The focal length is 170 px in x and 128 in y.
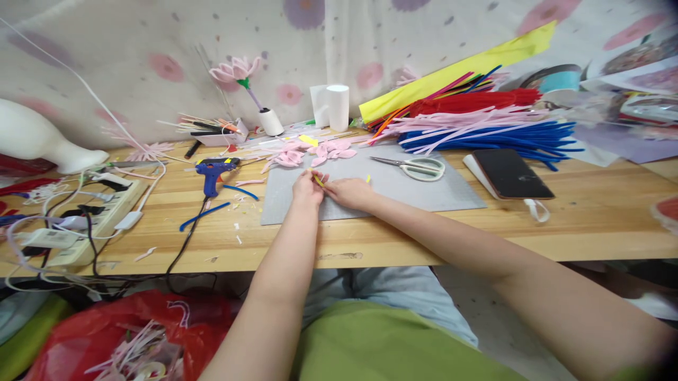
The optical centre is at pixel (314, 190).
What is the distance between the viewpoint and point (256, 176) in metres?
0.463

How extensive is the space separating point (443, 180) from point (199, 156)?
724mm

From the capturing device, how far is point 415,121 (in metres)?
0.406

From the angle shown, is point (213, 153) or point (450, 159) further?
point (213, 153)

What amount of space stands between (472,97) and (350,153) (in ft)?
1.076

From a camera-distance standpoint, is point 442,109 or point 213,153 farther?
point 213,153

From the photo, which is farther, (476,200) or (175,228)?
(175,228)

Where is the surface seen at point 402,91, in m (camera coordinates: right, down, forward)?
(0.252, -0.375, 0.480)

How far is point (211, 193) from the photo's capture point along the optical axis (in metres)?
0.424

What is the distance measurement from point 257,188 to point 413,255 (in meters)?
0.381

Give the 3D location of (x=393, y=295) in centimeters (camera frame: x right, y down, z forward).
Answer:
(15.4, 27.2, 32.9)

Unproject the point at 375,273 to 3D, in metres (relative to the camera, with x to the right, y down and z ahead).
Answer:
(0.131, 0.240, 0.365)

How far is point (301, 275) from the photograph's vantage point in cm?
24.7

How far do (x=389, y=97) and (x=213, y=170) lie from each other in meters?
0.555

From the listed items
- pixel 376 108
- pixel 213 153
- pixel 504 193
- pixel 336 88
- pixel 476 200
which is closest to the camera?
pixel 504 193

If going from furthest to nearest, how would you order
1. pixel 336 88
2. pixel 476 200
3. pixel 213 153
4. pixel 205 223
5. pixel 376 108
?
pixel 213 153 > pixel 376 108 > pixel 336 88 > pixel 205 223 > pixel 476 200

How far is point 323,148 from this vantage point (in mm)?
477

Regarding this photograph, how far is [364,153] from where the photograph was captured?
0.458 m

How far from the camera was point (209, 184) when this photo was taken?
0.419 m

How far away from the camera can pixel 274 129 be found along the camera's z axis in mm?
544

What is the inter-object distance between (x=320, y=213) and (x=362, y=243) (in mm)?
109

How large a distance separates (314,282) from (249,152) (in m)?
0.507

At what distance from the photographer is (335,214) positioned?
0.351 meters
